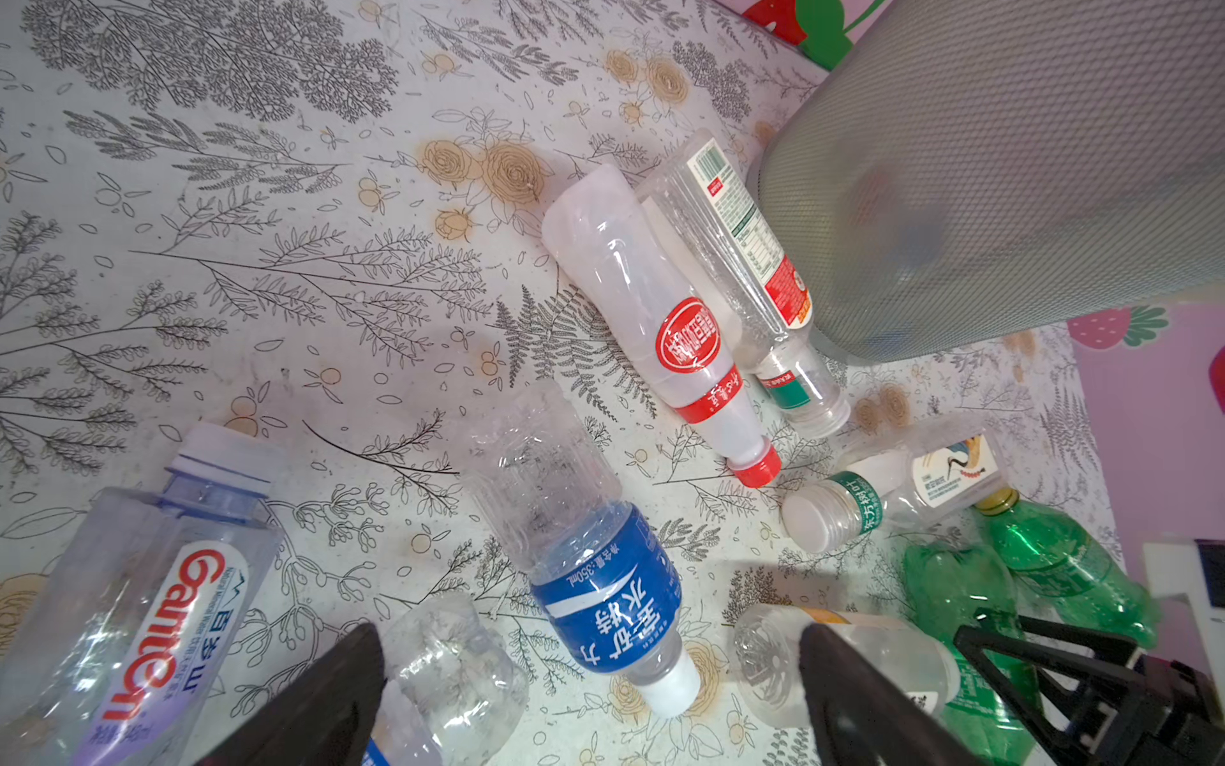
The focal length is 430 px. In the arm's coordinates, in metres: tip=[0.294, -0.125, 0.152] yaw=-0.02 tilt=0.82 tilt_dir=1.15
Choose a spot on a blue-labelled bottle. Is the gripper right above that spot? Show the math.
Blue-labelled bottle: at (597, 576)
Where the gripper would land: (482, 581)
Error right in the picture ≈ 0.038 m
Error up in the picture ≈ 0.006 m
Picture right, in the arm's axes = (cos(yaw), sin(yaw)) = (cos(-0.02), sin(-0.02)) = (1.000, -0.020)
Picture up, in the arm's axes = (-sin(yaw), cos(yaw)) = (0.020, 1.000)
Move = error right * picture right + error up * picture up = 0.038 * (1.000, -0.020) + 0.006 * (0.020, 1.000) = (0.038, 0.005) m
Goal = tip + move = (0.294, -0.125) + (0.038, 0.005) = (0.332, -0.120) m
Distance to move = sqrt(0.038^2 + 0.005^2) = 0.038 m
Lined up (within 0.02 m)? 0.038 >= 0.02, so no
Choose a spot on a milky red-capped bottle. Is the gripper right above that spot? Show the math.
Milky red-capped bottle: at (663, 318)
Where the gripper would land: (482, 581)
Error right in the picture ≈ 0.081 m
Error up in the picture ≈ 0.129 m
Picture right, in the arm's axes = (cos(yaw), sin(yaw)) = (cos(-0.02), sin(-0.02)) = (1.000, -0.020)
Picture up, in the arm's axes = (-sin(yaw), cos(yaw)) = (0.020, 1.000)
Move = error right * picture right + error up * picture up = 0.081 * (1.000, -0.020) + 0.129 * (0.020, 1.000) = (0.084, 0.127) m
Goal = tip + move = (0.294, -0.125) + (0.084, 0.127) = (0.378, 0.002) m
Distance to move = sqrt(0.084^2 + 0.127^2) = 0.152 m
Lined up (within 0.02 m)? 0.152 >= 0.02, so no
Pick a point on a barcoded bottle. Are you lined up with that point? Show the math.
Barcoded bottle: at (742, 244)
Where the gripper would land: (482, 581)
Error right in the picture ≈ 0.128 m
Error up in the picture ≈ 0.174 m
Picture right, in the arm's axes = (cos(yaw), sin(yaw)) = (cos(-0.02), sin(-0.02)) = (1.000, -0.020)
Picture up, in the arm's axes = (-sin(yaw), cos(yaw)) = (0.020, 1.000)
Move = error right * picture right + error up * picture up = 0.128 * (1.000, -0.020) + 0.174 * (0.020, 1.000) = (0.131, 0.171) m
Goal = tip + move = (0.294, -0.125) + (0.131, 0.171) = (0.425, 0.046) m
Distance to move = sqrt(0.131^2 + 0.171^2) = 0.215 m
Lined up (within 0.02 m)? 0.215 >= 0.02, so no
